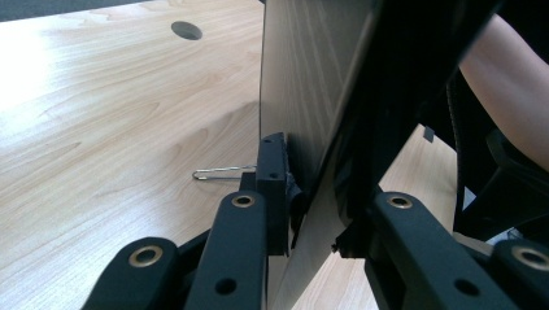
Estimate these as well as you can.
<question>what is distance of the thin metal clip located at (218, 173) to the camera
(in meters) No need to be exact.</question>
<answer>0.31 meters</answer>
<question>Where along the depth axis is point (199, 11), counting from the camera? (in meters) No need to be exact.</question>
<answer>0.50 meters</answer>
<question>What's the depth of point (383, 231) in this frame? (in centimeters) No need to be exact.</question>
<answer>7 centimeters</answer>
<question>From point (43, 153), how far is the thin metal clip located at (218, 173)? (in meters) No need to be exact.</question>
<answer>0.16 meters</answer>
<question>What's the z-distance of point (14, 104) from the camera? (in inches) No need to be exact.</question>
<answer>10 inches</answer>
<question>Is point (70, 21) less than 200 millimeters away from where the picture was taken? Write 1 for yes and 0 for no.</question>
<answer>0</answer>
